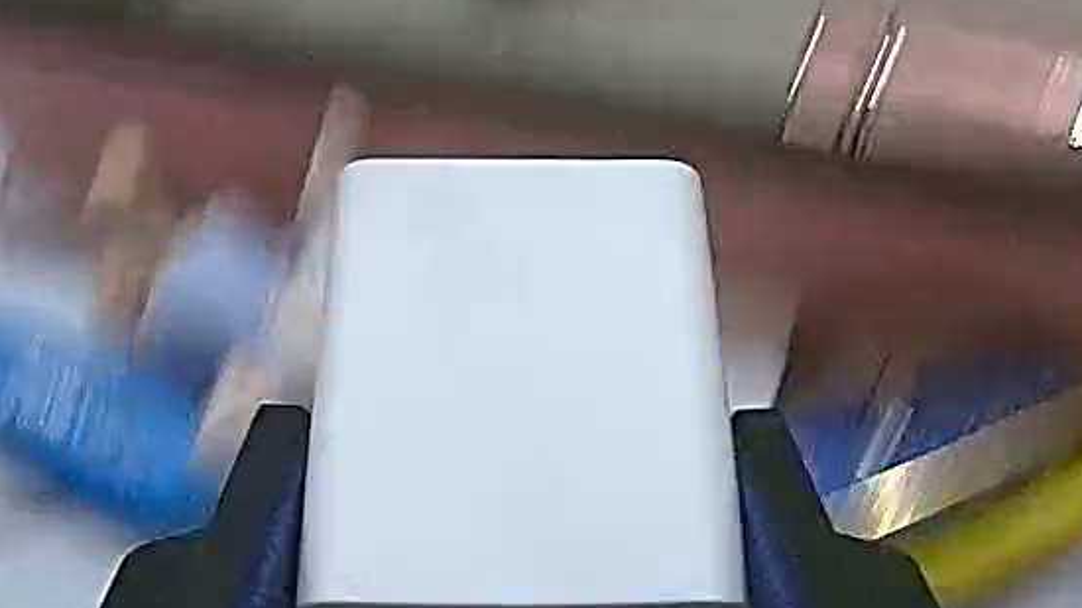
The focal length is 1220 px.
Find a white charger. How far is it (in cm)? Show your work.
Location: (516, 475)
Edges: (307, 484), (734, 484)
Size in the image = 734 - 307 = 427 px
Real size ≈ 4.0 cm
Distance = focal length × real size / size in the image = 1220 × 4.0 / 427 = 11.4 cm
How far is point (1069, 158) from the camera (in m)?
0.169
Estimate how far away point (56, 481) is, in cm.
20.8
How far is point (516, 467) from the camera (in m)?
0.109
